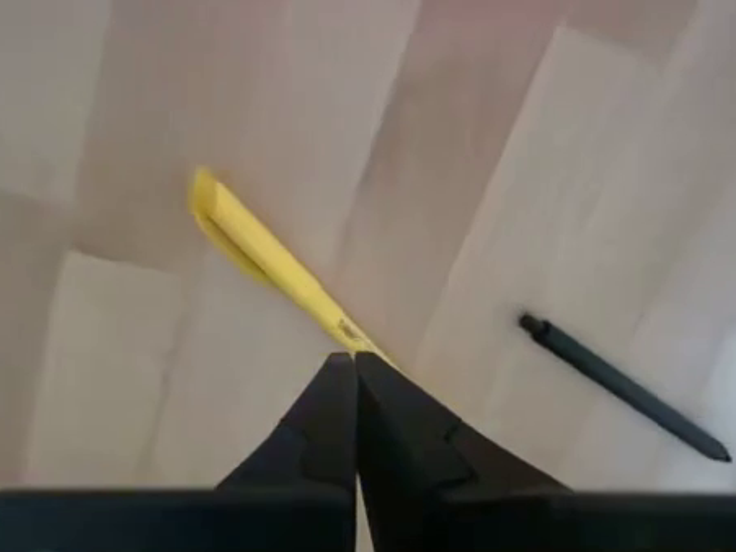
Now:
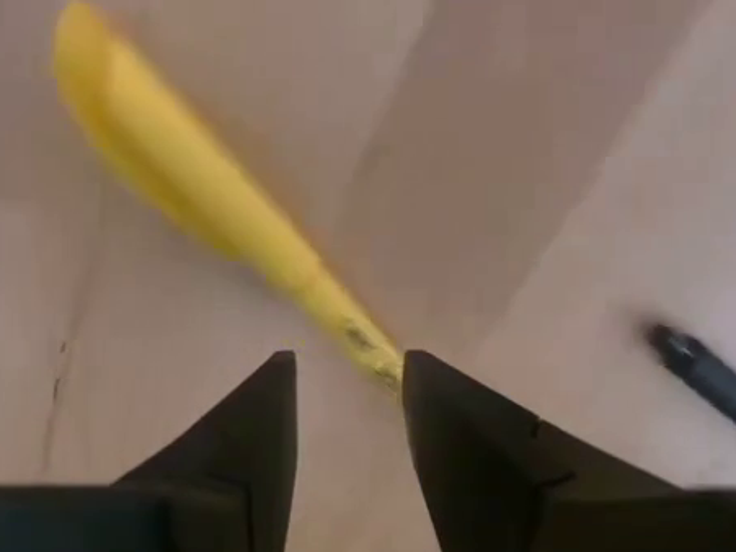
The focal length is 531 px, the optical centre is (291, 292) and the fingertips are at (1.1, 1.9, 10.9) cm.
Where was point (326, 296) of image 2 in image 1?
[328, 308]
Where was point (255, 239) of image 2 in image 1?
[287, 275]
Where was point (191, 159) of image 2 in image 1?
[254, 238]
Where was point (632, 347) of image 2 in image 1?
[511, 328]
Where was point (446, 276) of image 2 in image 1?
[395, 292]
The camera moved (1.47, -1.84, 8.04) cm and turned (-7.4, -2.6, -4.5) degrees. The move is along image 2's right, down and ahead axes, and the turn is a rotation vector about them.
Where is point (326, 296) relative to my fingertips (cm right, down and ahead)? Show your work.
Match in image 1: (328, 308)
Lens distortion: small
With the camera's turn undone = (328, 308) rotated by (7.4, 2.6, 4.5) degrees = (354, 243)
Shift in y = 243 - 296 = -53 px
Pixels from centre = 243 - 292 = -49 px
Depth = (focal length * move down - pixels from centre * move ahead) / shift = (531 * (-1.84) - (-49) * 8.04) / (-53) = (-977.04 - (-393.96)) / (-53) = -583.08 / (-53) = 11.0 cm
Right of the camera = (x - centre x) * depth / focal length = (326 - 291) * 11.0 / 531 = 0.7 cm
Down from the camera = (y - centre y) * depth / focal length = (296 - 292) * 11.0 / 531 = 0.1 cm
From the fingertips = (right, down, depth) - fingertips = (0.7, 0.1, 11.0) - (1.1, 1.9, 10.9) = (-0.4, -1.8, 0.1) cm
Would the fingertips close on that exact spot? maybe
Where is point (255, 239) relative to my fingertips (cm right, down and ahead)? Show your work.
Match in image 1: (287, 275)
Lens distortion: small
With the camera's turn undone = (287, 275) rotated by (7.4, 2.6, 4.5) degrees = (315, 206)
Shift in x = 315 - 255 = 60 px
Pixels from centre = 315 - 291 = 24 px
Depth = (focal length * move right - pixels from centre * move ahead) / shift = (531 * 1.47 - 24 * 8.04) / 60 = (780.57 - 192.96) / 60 = 587.61 / 60 = 9.8 cm
Right of the camera = (x - centre x) * depth / focal length = (255 - 291) * 9.8 / 531 = -0.7 cm
Down from the camera = (y - centre y) * depth / focal length = (239 - 292) * 9.8 / 531 = -1.0 cm
From the fingertips = (right, down, depth) - fingertips = (-0.7, -1.0, 9.8) - (1.1, 1.9, 10.9) = (-1.8, -2.9, -1.1) cm
Would the fingertips close on that exact spot? no
